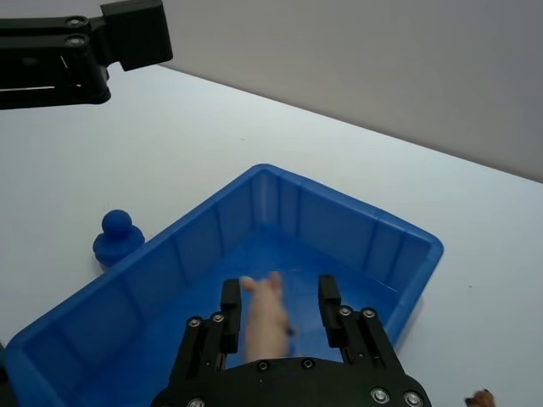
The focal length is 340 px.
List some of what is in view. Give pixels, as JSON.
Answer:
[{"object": "brown doll", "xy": [481, 397]}, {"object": "pink doll", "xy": [267, 322]}]

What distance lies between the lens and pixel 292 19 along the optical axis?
0.505 m

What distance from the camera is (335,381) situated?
104 mm

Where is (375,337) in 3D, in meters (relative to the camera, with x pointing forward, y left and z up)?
(0.134, -0.042, -0.054)

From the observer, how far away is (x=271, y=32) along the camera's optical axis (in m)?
0.539

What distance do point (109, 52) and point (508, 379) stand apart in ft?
1.048

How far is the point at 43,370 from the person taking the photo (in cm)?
21.0

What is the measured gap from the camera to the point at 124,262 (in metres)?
0.238

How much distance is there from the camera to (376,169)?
0.435 m

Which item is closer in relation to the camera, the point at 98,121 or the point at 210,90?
the point at 98,121

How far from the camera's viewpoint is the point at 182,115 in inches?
21.51

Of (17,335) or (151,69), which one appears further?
(151,69)

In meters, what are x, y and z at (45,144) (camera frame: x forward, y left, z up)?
(0.488, 0.331, 0.088)

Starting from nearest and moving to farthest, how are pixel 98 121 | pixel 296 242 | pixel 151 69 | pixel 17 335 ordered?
pixel 17 335 < pixel 296 242 < pixel 98 121 < pixel 151 69

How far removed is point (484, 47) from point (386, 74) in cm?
11.9

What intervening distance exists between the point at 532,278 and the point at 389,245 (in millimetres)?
155

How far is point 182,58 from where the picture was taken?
693 millimetres

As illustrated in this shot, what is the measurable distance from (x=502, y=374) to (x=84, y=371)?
30.6 cm
